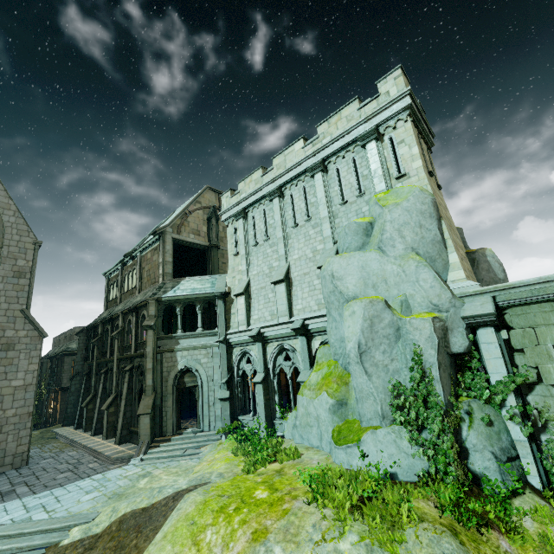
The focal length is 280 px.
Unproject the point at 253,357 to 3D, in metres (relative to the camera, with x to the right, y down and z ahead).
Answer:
(-1.47, 5.00, 17.12)

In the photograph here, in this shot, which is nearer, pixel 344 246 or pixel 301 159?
pixel 344 246

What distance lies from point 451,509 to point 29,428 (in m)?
22.1

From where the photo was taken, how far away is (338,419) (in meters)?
10.3

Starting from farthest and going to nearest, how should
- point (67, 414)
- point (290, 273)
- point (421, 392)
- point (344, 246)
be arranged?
point (67, 414), point (290, 273), point (344, 246), point (421, 392)

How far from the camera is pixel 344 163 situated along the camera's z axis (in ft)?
47.6

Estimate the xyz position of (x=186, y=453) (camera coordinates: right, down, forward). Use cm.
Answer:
(-489, 951, 1496)

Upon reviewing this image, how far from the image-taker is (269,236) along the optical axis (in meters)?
17.6

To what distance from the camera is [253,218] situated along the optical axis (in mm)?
19047

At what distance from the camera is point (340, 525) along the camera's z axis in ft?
20.1

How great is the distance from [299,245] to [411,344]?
8556mm

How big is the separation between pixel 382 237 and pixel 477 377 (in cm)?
568

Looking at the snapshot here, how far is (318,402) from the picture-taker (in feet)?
35.9

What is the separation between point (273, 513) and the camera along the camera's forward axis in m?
7.12

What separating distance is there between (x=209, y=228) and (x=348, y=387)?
1857cm

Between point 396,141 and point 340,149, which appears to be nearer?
point 396,141

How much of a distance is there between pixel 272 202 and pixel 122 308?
15.5 metres

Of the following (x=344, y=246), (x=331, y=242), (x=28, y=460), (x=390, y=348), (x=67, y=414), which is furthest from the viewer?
(x=67, y=414)

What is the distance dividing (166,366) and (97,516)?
342 inches

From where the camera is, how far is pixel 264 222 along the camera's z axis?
1819 centimetres

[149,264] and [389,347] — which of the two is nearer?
[389,347]

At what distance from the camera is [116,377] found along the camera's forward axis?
20.7 meters

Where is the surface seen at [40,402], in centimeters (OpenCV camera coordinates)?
(-3502, 1850, 4097)
